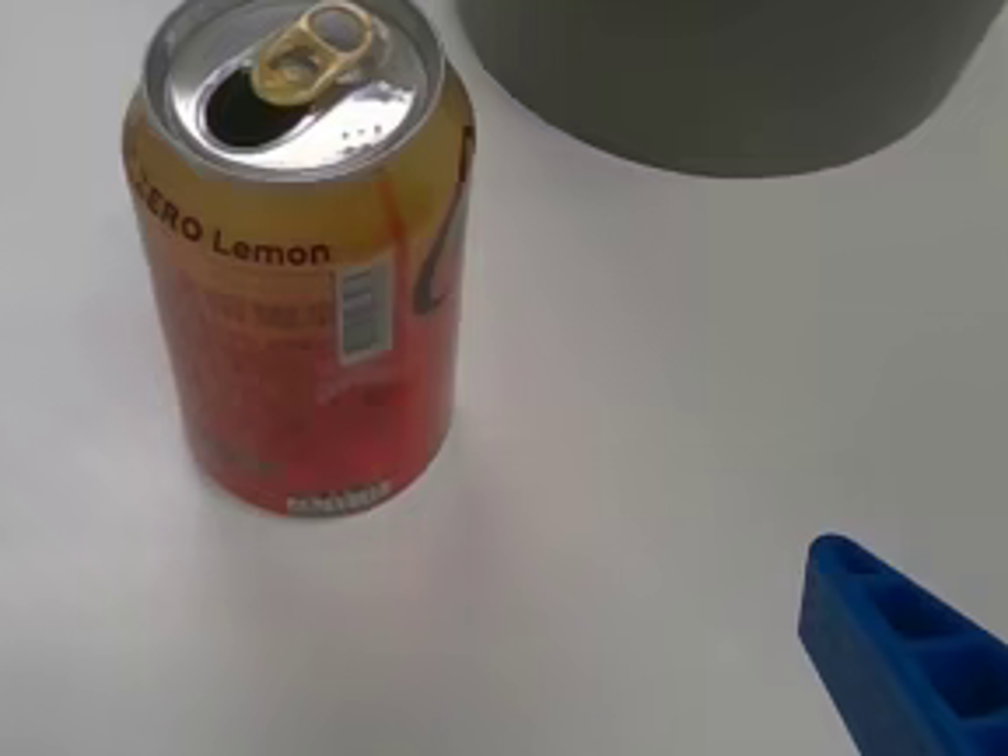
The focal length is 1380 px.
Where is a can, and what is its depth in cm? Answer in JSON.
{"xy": [299, 187], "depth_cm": 23.1}
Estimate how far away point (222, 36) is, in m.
0.252
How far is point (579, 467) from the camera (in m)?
0.334
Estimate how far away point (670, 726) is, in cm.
29.7
